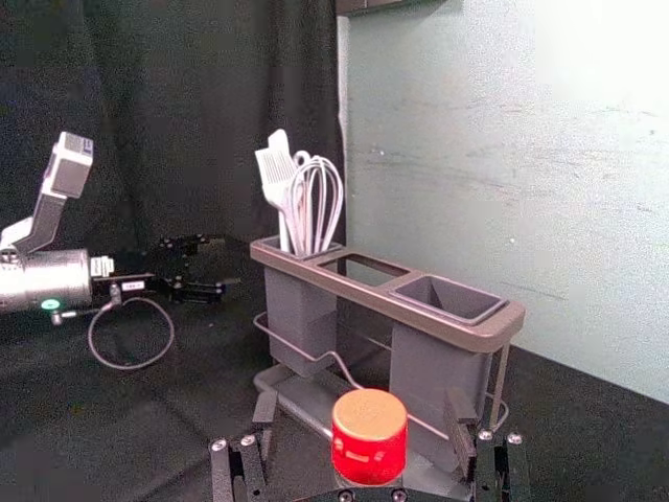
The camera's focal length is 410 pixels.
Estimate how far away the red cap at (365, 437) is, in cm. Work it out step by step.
Actual size ≈ 2.7 cm
Edges: (331, 437), (407, 437)
Size in the image = 407 - 331 = 76 px
Distance = focal length × actual size / size in the image = 410 × 2.7 / 76 = 14.6 cm
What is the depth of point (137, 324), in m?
0.550
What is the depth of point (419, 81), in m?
0.830
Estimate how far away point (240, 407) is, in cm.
40.8
